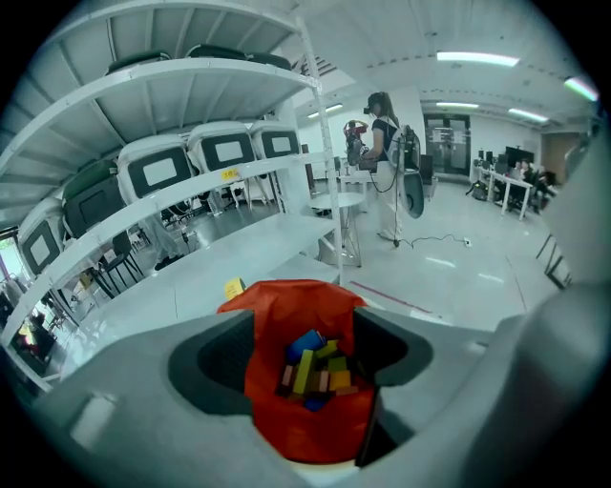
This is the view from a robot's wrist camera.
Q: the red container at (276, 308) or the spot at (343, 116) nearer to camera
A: The red container at (276, 308)
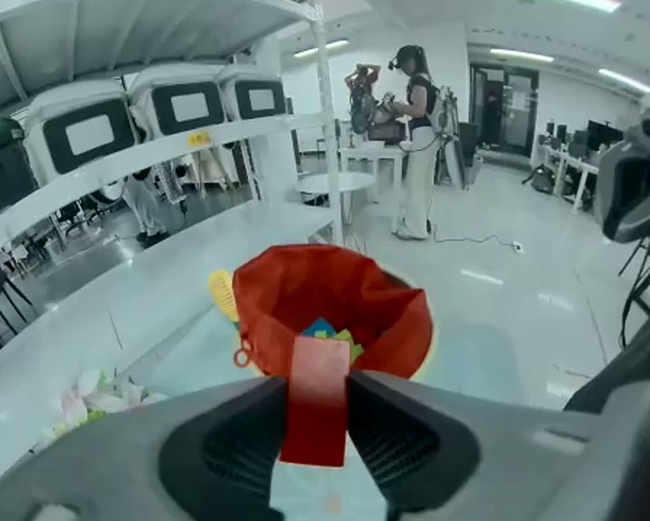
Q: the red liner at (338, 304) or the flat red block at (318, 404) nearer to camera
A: The flat red block
